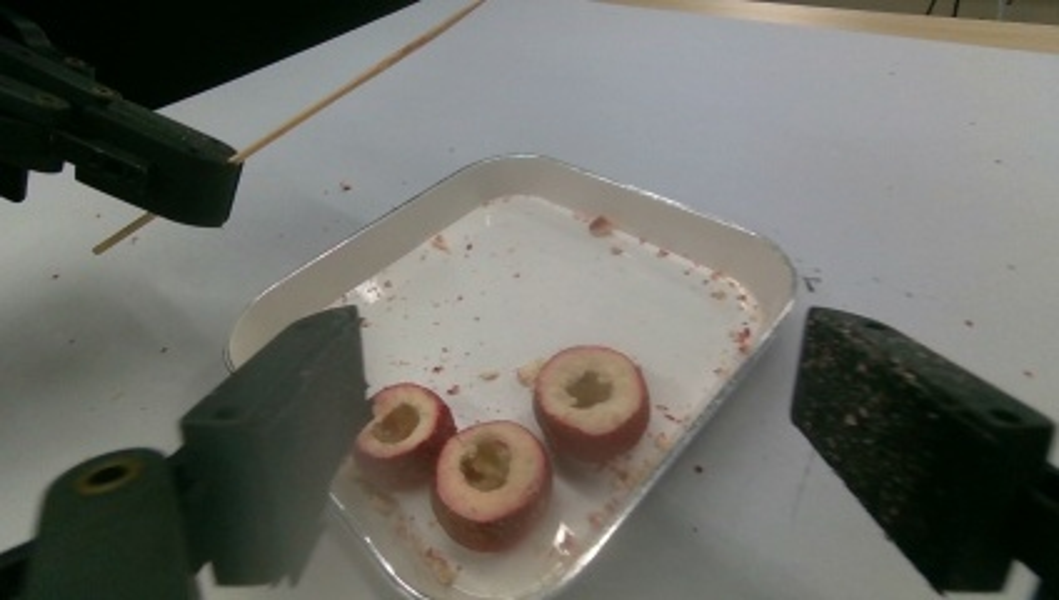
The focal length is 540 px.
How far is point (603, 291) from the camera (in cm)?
19.3
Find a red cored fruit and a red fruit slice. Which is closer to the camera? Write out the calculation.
Red cored fruit: at (490, 496), depth ≈ 12.6 cm
Red fruit slice: at (410, 431), depth ≈ 15.1 cm
Depths: 12.6 < 15.1
Closer: red cored fruit
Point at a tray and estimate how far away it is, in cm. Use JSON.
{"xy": [488, 278], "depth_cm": 20.8}
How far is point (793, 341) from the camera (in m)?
0.168
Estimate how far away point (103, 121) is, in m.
0.148
